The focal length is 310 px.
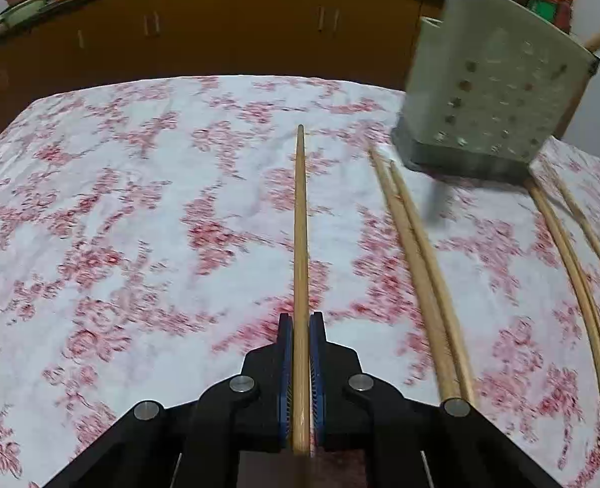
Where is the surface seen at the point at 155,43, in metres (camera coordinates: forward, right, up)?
(1.071, -0.652, 0.904)

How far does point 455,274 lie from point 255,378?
5.07 inches

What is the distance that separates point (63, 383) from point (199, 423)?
3.75 inches

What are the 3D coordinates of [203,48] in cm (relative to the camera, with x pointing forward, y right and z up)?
(112.3, -42.5, 86.1)

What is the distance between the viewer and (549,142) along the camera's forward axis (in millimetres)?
320

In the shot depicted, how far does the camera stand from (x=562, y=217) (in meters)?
0.21

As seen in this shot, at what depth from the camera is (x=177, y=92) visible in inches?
10.74

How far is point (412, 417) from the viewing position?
2.48 inches

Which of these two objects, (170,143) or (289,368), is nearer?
(289,368)

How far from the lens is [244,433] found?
6.3 centimetres

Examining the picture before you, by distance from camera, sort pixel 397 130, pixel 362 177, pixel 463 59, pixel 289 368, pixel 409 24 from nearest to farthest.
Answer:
pixel 289 368 → pixel 463 59 → pixel 362 177 → pixel 397 130 → pixel 409 24

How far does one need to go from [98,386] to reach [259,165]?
0.16 meters

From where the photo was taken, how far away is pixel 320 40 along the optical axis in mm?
1119

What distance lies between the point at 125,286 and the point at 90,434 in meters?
0.08

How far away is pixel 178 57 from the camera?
114.4cm

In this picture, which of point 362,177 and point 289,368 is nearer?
point 289,368

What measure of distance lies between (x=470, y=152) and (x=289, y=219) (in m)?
0.15

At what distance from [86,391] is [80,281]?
61mm

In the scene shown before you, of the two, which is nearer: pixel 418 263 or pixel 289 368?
pixel 289 368

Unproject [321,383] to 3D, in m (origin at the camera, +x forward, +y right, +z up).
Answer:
(0.080, 0.006, -0.039)

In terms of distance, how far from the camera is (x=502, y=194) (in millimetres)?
216

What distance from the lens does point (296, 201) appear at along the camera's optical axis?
17.7cm

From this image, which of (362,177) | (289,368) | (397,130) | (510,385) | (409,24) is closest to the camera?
(289,368)
